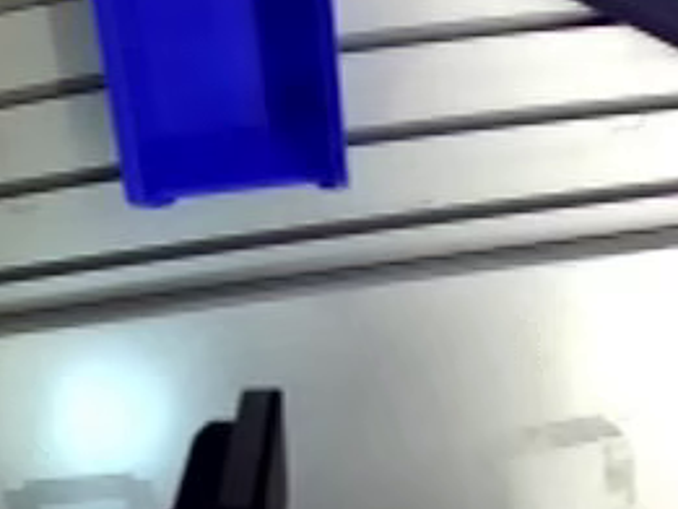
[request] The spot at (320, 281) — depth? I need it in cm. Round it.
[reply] 54 cm.
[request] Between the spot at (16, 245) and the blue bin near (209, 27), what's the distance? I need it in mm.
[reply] 164 mm.
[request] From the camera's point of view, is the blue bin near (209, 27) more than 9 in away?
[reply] Yes.
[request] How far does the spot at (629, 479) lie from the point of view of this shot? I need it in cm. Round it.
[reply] 60 cm.
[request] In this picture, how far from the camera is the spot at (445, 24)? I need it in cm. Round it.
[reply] 49 cm.
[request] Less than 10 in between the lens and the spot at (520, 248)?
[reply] No.
